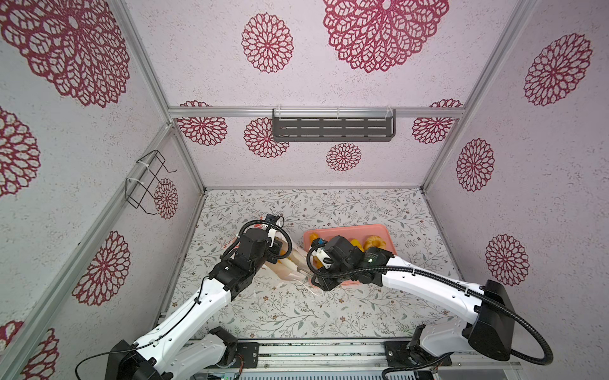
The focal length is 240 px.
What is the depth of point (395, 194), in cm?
122.0
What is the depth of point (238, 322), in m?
0.826
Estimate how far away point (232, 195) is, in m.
1.217
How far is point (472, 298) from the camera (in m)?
0.433
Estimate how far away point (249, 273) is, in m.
0.574
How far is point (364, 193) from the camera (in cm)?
122.7
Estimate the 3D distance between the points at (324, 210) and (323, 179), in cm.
19.8
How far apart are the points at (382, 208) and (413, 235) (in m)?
0.189
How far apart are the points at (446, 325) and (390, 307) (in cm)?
30.1
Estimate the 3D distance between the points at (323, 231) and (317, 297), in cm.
30.7
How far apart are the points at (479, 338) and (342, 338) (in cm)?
45.4
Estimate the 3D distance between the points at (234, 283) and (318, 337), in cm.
42.8
